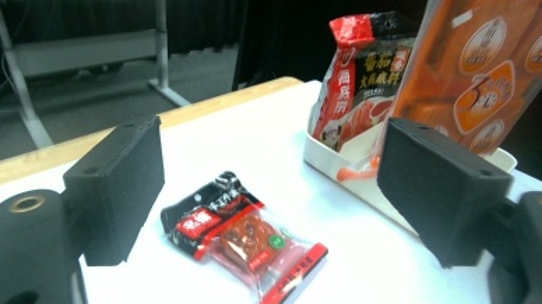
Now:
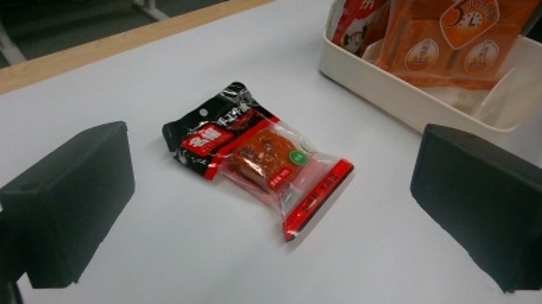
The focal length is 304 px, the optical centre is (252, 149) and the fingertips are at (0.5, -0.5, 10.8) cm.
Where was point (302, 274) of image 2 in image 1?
out of view
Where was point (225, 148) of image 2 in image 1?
[213, 231]
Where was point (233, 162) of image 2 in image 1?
[220, 244]
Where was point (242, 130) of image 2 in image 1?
[230, 214]
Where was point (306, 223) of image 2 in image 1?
out of view
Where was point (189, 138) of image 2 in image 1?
[183, 221]
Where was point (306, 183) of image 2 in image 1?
[284, 265]
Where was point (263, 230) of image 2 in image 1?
out of view
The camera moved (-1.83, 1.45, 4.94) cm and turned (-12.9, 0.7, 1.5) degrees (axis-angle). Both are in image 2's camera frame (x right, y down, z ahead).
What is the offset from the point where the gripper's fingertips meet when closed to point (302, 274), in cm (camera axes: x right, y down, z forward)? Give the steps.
Same point in image 1: out of view, so can't triangulate
Depth ≈ 22.2 cm
Right of the camera = (x - centre x) * depth / focal length = (302 - 252) * 22.2 / 304 = 3.7 cm
Down from the camera = (y - centre y) * depth / focal length = (274 - 149) * 22.2 / 304 = 9.1 cm
From the fingertips = (right, down, depth) - fingertips = (3.7, 9.1, 22.2) - (0.5, -0.5, 10.8) = (3.2, 9.6, 11.4) cm
If I closed now, would that point be between the fingertips? no
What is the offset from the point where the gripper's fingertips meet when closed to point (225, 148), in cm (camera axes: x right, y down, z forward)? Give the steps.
Same point in image 1: (213, 231)
Lens distortion: small
Without the rotation = (213, 231) rotated by (12.9, -0.7, -1.5) degrees = (212, 162)
Shift in y = 162 - 148 = 14 px
Pixels from centre = 162 - 149 = 13 px
Depth = (focal length * move down - pixels from centre * move ahead) / shift = (304 * 1.45 - 13 * 4.94) / 14 = (440.8 - 64.22) / 14 = 376.58 / 14 = 26.9 cm
Right of the camera = (x - centre x) * depth / focal length = (225 - 252) * 26.9 / 304 = -2.4 cm
Down from the camera = (y - centre y) * depth / focal length = (148 - 149) * 26.9 / 304 = -0.1 cm
From the fingertips = (right, down, depth) - fingertips = (-2.4, -0.1, 26.9) - (0.5, -0.5, 10.8) = (-2.9, 0.4, 16.1) cm
If I closed now, would that point be between the fingertips? no
